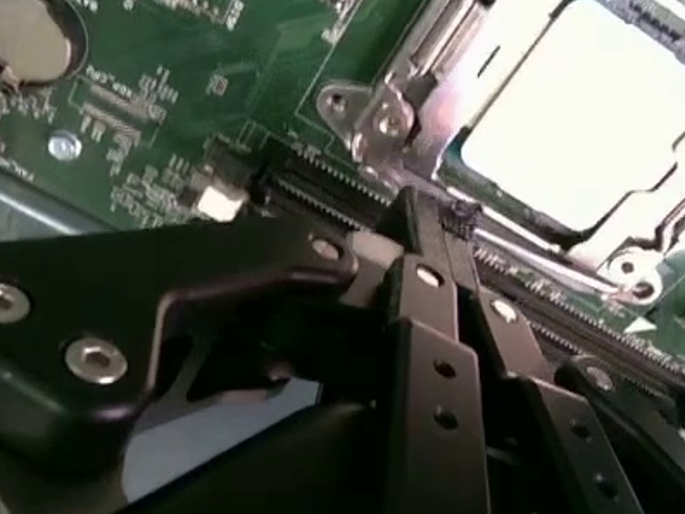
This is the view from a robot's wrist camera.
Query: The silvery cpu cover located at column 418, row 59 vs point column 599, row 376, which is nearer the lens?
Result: Point column 599, row 376, it seems.
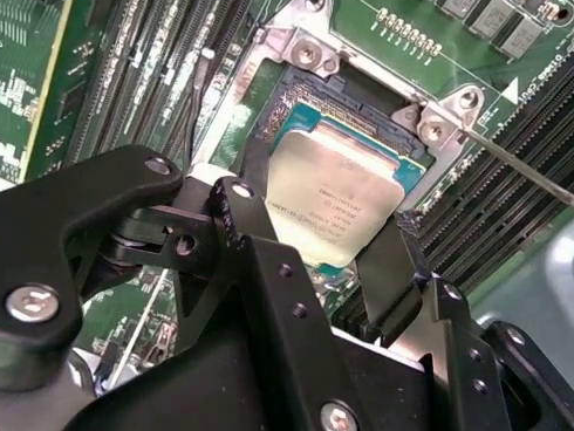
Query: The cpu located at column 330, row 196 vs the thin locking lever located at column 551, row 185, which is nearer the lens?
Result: The thin locking lever, it seems.
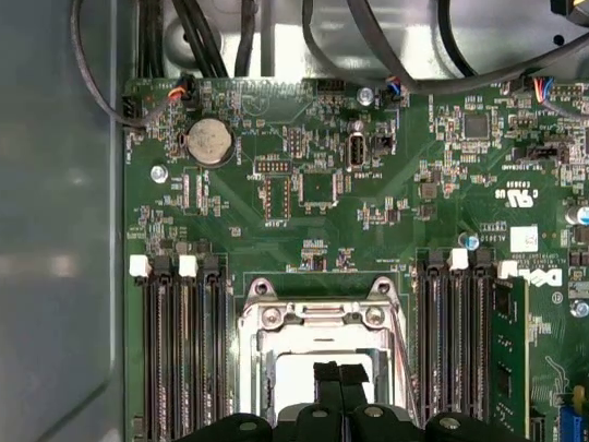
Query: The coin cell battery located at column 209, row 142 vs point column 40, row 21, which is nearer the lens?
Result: Point column 40, row 21, it seems.
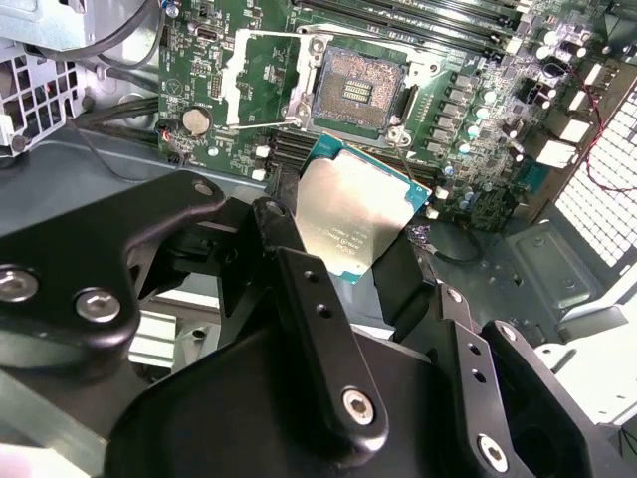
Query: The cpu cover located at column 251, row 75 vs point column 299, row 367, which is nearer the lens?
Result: Point column 299, row 367, it seems.
